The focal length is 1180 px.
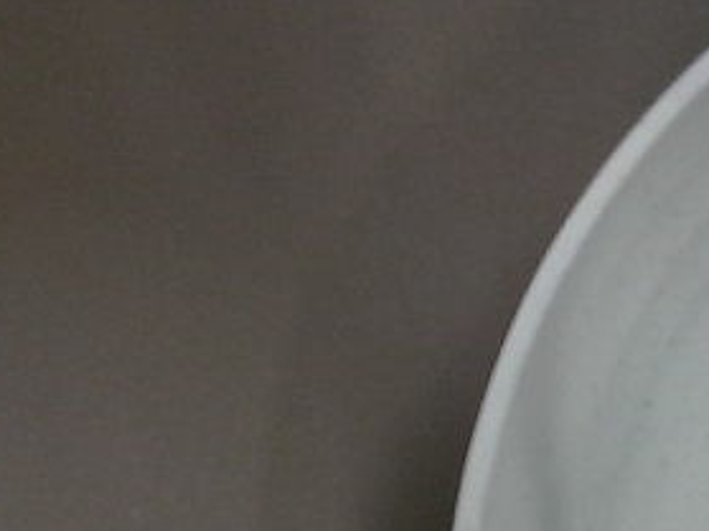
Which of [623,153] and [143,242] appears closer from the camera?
[623,153]

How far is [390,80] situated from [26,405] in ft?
0.22

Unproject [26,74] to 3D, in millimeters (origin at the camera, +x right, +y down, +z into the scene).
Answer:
(-45, -26, 178)

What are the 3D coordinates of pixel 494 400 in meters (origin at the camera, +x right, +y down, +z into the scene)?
(0.017, 0.016, 0.143)

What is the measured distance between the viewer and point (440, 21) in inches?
6.84

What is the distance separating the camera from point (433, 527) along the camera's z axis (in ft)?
0.54

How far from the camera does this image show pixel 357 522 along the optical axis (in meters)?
0.16

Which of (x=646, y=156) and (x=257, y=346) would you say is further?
(x=257, y=346)

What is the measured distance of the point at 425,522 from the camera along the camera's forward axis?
6.43 inches

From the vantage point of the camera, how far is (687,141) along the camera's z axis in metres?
0.14

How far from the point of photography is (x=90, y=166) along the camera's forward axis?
176mm

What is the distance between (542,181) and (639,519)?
5.0 centimetres

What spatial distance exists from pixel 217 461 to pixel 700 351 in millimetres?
69

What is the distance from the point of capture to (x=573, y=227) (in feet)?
0.47

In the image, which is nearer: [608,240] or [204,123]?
[608,240]

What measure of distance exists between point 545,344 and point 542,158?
36mm

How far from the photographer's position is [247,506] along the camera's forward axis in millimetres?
166

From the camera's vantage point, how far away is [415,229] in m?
0.17

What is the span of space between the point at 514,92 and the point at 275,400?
0.06 metres

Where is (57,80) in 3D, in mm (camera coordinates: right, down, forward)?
(-41, -26, 178)
